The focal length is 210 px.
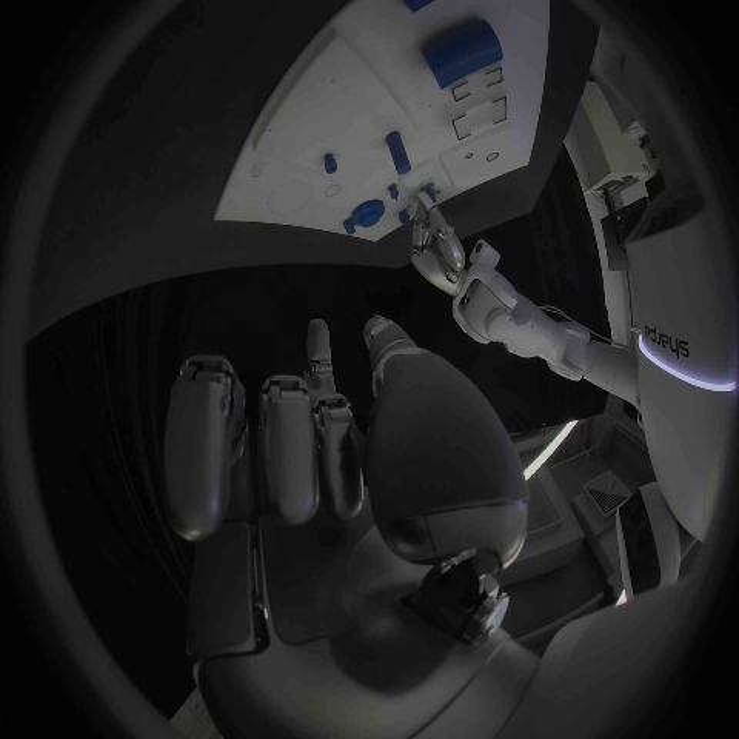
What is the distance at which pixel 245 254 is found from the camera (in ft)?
1.039

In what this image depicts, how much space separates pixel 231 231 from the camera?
0.245 meters

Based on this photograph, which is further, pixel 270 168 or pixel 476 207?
pixel 476 207

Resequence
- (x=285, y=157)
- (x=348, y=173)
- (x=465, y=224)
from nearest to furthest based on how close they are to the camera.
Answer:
1. (x=285, y=157)
2. (x=348, y=173)
3. (x=465, y=224)

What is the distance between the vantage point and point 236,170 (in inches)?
5.87

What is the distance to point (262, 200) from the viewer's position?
0.213 m

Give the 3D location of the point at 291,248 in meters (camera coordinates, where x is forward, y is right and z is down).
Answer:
(0.370, -0.141, -0.188)

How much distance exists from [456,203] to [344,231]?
261 millimetres

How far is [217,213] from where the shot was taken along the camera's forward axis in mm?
193

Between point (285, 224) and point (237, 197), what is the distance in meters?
0.101

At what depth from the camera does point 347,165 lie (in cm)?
20.2

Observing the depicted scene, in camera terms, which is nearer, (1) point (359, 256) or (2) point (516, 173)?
(2) point (516, 173)

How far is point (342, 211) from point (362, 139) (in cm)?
14.7

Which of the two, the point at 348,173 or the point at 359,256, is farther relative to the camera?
the point at 359,256

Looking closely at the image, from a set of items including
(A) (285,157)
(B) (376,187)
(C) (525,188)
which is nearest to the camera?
(A) (285,157)

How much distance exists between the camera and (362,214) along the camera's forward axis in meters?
0.312

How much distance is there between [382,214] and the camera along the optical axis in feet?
1.084

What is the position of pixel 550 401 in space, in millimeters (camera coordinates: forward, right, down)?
(939, 1116, 160)

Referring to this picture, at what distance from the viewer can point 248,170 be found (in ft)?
0.516

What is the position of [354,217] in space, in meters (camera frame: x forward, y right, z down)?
(0.317, -0.015, -0.203)

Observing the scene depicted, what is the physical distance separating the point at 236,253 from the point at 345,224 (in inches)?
7.77

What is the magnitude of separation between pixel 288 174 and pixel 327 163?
4.8cm
